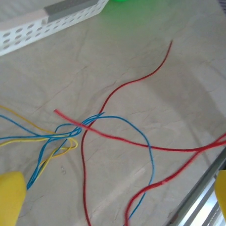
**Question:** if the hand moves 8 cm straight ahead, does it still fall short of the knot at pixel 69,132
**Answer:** yes

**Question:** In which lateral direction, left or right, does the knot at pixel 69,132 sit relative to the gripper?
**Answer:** left

